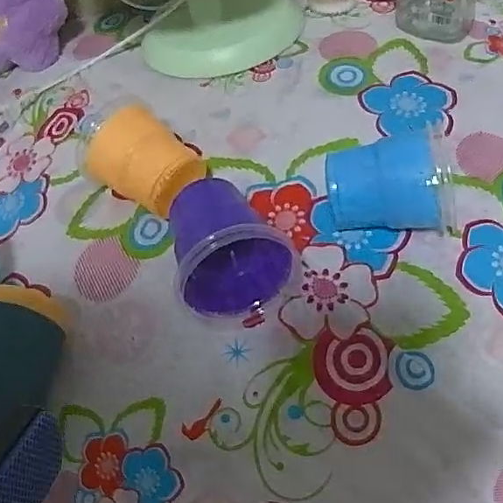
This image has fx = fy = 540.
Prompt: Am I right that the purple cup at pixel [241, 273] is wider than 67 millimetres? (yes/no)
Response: Yes.

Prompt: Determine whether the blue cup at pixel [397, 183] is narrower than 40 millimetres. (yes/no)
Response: No.

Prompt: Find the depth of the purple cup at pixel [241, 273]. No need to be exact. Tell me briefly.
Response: 351 millimetres or so.

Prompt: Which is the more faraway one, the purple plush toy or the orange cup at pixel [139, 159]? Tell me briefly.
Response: Farther: the purple plush toy

